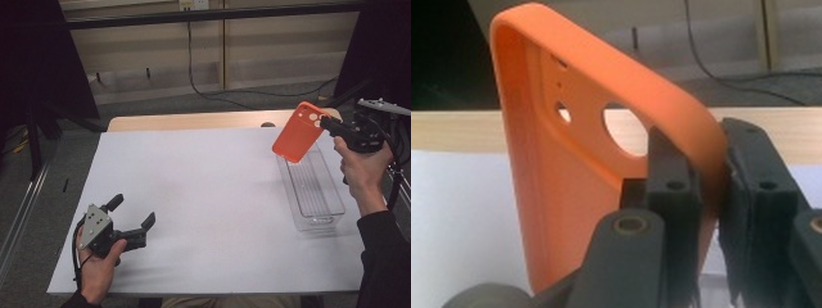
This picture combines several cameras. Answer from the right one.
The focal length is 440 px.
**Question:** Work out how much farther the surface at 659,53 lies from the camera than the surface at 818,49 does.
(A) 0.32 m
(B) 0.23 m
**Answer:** A

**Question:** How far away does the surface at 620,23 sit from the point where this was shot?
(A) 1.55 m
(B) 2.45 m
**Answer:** A

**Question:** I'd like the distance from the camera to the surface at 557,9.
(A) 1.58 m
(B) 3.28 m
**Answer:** A

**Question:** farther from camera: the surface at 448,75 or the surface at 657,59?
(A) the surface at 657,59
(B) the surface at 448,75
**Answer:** A

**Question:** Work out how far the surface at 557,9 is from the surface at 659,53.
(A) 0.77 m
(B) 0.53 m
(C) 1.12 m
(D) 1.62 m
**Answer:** B

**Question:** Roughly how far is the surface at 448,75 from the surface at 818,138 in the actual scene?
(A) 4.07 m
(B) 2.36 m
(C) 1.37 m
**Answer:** C

